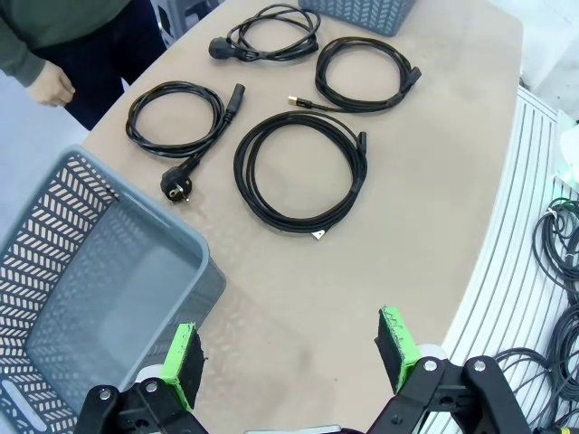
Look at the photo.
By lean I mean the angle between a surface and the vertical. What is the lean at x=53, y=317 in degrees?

89

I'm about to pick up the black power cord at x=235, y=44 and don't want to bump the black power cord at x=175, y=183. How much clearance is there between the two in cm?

5.4

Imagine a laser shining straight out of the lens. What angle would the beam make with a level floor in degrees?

70

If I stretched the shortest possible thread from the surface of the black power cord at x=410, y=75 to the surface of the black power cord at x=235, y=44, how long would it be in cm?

0.9

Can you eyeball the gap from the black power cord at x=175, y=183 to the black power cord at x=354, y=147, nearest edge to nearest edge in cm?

3.2

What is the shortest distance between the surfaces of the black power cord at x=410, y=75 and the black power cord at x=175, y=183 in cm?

6.5

